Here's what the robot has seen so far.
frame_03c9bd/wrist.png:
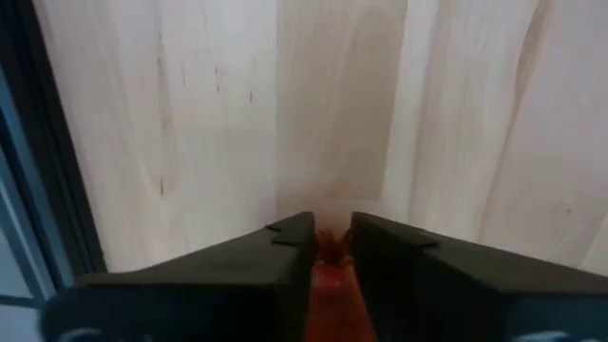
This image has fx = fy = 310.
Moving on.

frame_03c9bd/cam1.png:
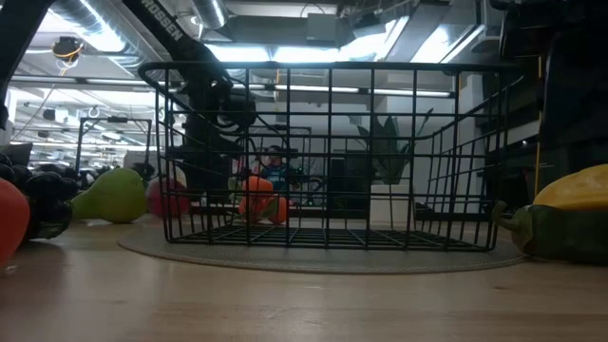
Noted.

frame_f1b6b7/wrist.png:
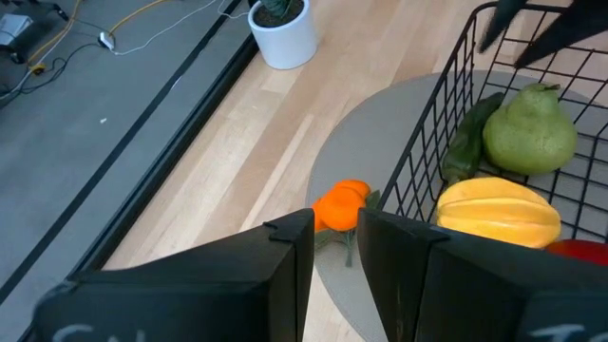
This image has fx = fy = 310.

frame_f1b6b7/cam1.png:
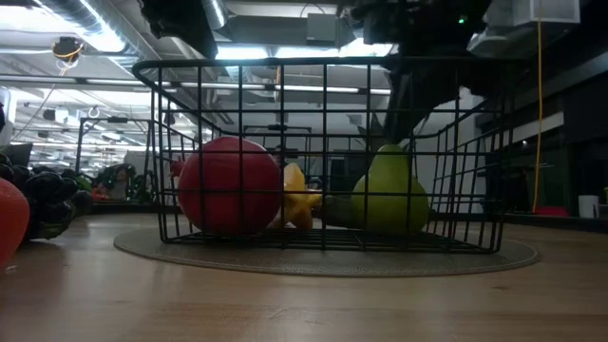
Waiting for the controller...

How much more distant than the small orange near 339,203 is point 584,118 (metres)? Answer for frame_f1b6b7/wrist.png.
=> ~0.066 m
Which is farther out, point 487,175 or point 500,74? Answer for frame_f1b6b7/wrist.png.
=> Point 500,74
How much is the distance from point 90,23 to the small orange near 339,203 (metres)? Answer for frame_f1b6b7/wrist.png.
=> ~3.036 m
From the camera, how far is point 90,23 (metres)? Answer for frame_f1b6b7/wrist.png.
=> ~2.432 m
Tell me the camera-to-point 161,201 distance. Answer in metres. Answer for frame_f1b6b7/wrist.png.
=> ~0.417 m
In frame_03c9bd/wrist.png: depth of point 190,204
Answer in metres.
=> ~0.138 m
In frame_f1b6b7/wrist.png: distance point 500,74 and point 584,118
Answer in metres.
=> ~0.108 m
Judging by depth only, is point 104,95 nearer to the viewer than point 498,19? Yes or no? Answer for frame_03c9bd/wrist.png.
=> No
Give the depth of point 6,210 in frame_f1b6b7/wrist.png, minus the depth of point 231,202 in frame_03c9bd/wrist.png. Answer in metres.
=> 1.484 m
